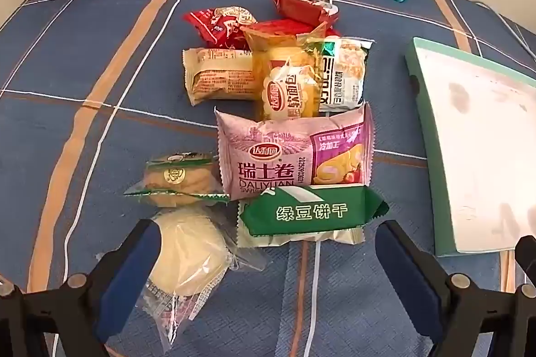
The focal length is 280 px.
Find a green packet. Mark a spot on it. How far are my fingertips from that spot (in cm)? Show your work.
Where the fingertips would meet: at (265, 218), depth ~ 13.1 cm
Green packet: at (283, 209), depth ~ 15.1 cm
Forward = object depth - fingertip depth = 15.1 - 13.1 = 2.0 cm
Right of the fingertips ~ 1.0 cm
Down from the fingertips ~ 0.1 cm
Distance = sqrt(forward**2 + right**2 + down**2) = sqrt(2.0**2 + 1.0**2 + 0.1**2) = 2.2 cm
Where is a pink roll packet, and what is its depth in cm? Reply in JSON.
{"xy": [321, 150], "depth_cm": 16.4}
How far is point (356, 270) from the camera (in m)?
0.186
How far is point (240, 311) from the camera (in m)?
0.170
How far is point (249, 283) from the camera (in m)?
0.181
